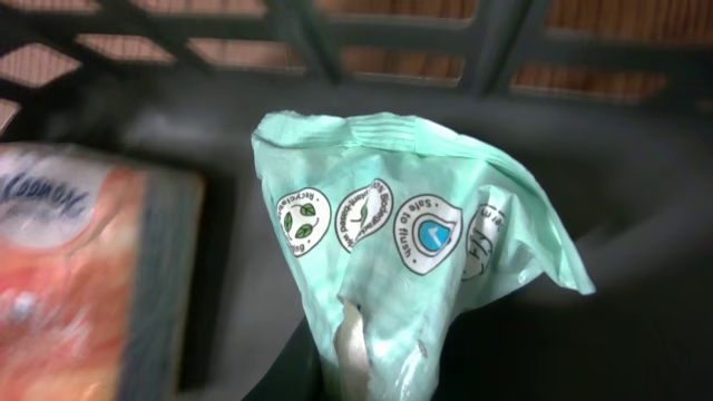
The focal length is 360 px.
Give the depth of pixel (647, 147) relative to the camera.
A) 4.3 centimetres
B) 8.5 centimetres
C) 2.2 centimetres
B)
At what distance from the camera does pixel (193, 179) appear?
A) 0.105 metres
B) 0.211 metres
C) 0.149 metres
A)
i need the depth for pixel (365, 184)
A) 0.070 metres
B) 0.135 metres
A)
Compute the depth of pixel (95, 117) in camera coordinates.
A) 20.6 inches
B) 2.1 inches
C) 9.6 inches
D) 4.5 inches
D)
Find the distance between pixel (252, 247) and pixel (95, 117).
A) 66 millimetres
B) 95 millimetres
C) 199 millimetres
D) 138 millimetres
A)
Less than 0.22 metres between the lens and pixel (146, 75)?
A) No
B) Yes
B)
